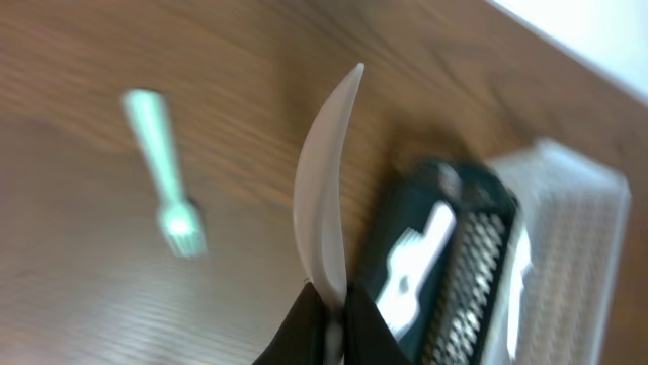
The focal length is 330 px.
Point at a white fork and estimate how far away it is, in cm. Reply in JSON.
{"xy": [178, 217], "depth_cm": 30.9}
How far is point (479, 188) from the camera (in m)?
0.32
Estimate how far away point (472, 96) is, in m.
0.42
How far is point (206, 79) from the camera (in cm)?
32.2
